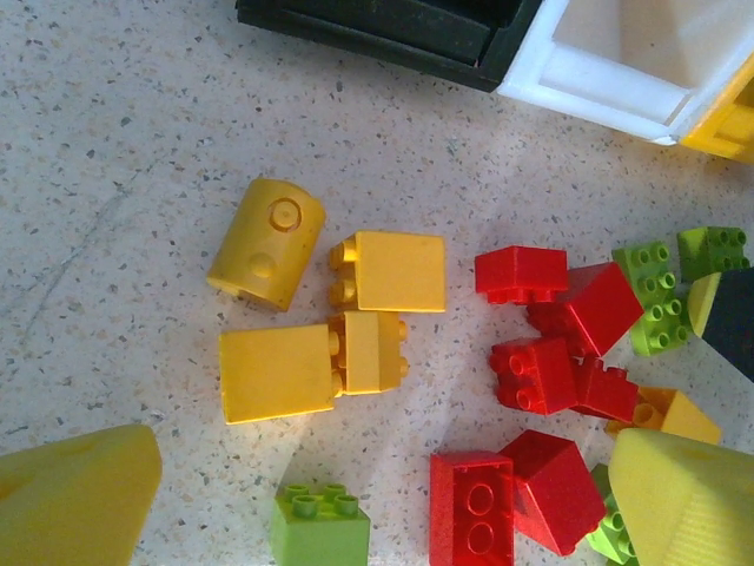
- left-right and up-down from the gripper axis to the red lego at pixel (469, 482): 3.7 centimeters right; 9.3 centimeters down
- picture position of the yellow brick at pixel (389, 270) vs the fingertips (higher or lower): higher
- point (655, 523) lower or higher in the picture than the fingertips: lower
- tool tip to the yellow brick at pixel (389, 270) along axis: 9.8 centimeters
